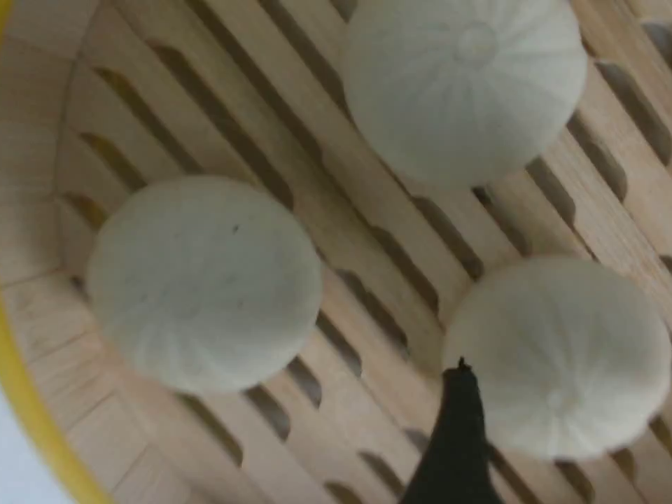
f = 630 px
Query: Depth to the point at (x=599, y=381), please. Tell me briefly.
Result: That's 13.0 centimetres.
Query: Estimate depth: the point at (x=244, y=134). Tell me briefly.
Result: I'd say 15.6 centimetres.
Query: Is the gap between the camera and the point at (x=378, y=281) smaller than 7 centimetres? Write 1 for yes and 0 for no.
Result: 0
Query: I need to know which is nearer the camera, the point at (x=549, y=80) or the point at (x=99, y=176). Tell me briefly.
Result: I'd say the point at (x=549, y=80).
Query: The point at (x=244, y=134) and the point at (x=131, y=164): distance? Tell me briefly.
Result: I'd say 2.8 centimetres.
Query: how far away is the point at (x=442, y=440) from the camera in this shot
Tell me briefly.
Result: The camera is 9.0 centimetres from the point at (x=442, y=440).
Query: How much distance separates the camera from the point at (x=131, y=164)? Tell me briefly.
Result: 15.8 centimetres, roughly.
